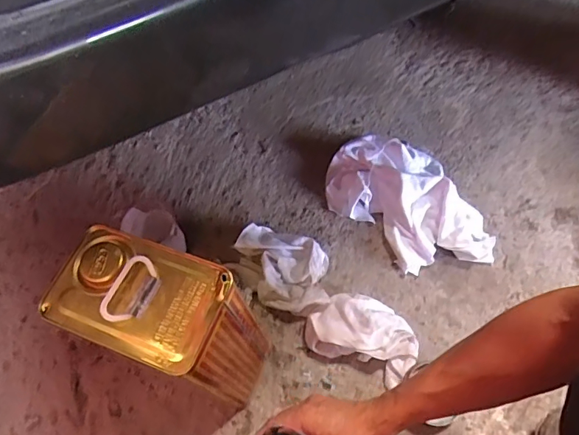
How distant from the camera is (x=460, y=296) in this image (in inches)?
26.22

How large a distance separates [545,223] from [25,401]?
80.5 centimetres

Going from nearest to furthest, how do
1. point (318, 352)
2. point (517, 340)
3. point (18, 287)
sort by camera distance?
point (517, 340) → point (318, 352) → point (18, 287)

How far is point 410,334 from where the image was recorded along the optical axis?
24.58 inches

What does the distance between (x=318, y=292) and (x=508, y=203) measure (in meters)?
0.344

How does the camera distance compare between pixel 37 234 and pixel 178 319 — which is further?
pixel 37 234

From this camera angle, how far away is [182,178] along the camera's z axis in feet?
2.622

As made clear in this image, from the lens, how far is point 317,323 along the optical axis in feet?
2.071

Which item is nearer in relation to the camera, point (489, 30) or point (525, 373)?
point (525, 373)

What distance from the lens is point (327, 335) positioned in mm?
614

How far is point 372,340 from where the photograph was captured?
2.012 ft

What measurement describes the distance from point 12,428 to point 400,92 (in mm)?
814

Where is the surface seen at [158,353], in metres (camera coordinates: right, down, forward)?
(-0.116, 0.121, 0.411)

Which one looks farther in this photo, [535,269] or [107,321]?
[535,269]

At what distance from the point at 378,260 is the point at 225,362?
27.1cm

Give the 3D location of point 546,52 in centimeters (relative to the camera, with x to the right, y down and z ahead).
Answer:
(48.7, -31.1, 88.4)

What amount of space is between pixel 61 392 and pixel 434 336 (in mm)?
521

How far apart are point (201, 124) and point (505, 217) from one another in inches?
21.35

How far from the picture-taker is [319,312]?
64.9 centimetres

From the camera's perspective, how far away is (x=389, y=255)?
70.1 centimetres

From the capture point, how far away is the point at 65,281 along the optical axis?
44.2 cm

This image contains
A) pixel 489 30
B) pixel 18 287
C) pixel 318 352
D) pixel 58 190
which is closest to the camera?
pixel 318 352

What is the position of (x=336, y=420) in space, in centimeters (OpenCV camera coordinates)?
(5.0, 21.5, 48.8)
